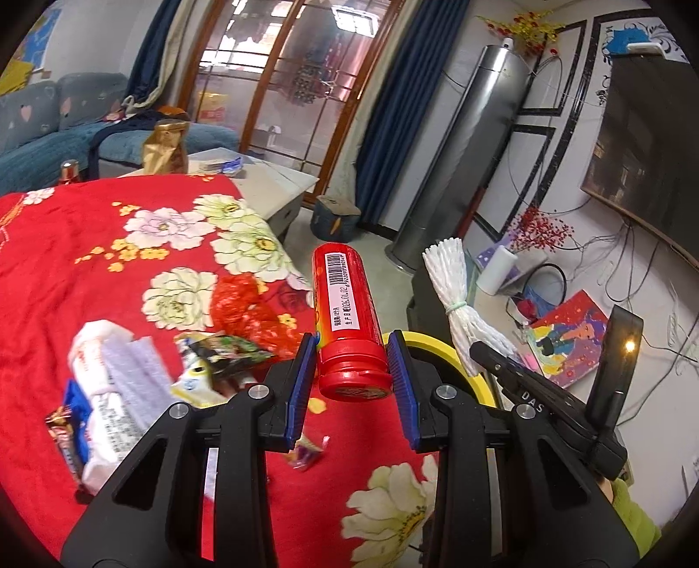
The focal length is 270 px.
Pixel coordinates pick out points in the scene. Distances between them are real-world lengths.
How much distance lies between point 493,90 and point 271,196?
4.962 feet

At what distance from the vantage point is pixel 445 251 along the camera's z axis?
25.7cm

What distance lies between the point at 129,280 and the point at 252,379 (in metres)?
0.22

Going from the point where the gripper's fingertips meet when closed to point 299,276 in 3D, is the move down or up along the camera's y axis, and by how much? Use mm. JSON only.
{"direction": "up", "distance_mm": 38}

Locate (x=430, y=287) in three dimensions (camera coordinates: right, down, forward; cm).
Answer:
(37.0, 4.1, 118.0)

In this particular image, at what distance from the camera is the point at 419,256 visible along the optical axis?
1867mm

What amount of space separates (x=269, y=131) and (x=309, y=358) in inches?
98.44

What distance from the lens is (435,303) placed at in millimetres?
1084

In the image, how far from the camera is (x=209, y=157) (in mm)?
1185

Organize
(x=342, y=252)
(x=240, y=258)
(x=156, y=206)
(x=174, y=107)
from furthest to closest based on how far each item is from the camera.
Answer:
1. (x=174, y=107)
2. (x=156, y=206)
3. (x=240, y=258)
4. (x=342, y=252)

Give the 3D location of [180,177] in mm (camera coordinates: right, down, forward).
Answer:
(-420, -250, 540)

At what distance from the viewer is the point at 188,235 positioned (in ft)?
1.22

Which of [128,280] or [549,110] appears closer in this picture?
[128,280]

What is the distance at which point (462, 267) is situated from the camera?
0.25 meters

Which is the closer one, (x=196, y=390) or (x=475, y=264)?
(x=196, y=390)

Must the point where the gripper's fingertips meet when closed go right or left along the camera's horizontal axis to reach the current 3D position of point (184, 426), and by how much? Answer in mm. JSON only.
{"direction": "left", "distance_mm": 45}

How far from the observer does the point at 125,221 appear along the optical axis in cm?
33.6

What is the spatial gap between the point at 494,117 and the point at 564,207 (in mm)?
851

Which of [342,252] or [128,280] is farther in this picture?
[128,280]

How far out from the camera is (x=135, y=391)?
0.12 metres

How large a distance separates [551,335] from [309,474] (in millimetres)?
918

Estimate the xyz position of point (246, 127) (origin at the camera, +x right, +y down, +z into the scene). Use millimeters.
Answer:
(-911, -1330, 1988)

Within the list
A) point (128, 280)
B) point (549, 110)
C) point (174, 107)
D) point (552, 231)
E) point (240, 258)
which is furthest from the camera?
point (174, 107)

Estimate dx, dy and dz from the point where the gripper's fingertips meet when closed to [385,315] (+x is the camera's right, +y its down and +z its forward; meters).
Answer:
(0.197, 0.162, 1.291)

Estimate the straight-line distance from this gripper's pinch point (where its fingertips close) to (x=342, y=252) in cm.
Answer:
5.2

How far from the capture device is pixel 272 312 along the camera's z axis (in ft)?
0.94

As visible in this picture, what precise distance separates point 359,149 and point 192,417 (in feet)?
6.39
